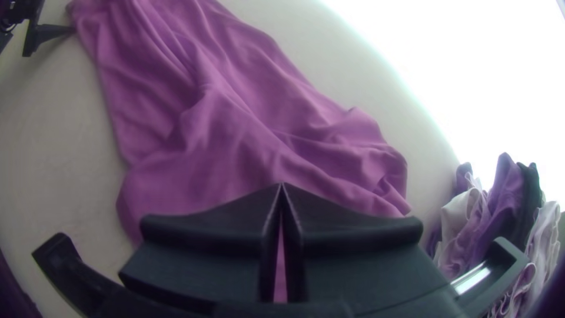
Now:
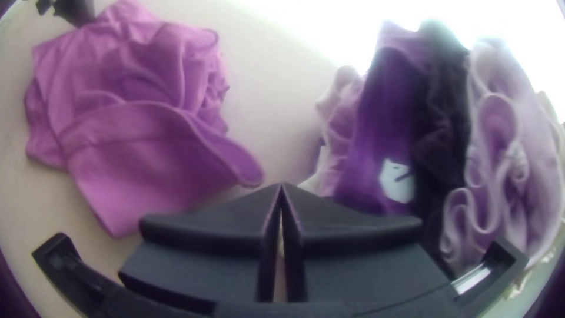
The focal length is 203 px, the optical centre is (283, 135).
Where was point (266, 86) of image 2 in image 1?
[412, 186]
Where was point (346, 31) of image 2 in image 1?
[448, 101]
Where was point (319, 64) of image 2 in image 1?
[437, 151]
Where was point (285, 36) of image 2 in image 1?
[417, 118]
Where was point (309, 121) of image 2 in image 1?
[430, 214]
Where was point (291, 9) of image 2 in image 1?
[413, 72]
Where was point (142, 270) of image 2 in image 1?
on the gripper
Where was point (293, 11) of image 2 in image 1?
[415, 76]
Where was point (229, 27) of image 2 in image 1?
[380, 106]
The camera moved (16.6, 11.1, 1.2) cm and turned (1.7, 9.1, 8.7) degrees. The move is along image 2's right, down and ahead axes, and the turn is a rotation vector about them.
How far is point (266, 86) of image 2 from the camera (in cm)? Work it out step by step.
Match in image 1: (412, 186)
Lens distortion: too large to triangulate
Depth by eye ≈ 24.0 cm
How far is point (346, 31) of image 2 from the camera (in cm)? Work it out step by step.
Match in image 1: (448, 101)
Lens distortion: too large to triangulate
Depth by eye ≈ 39.4 cm
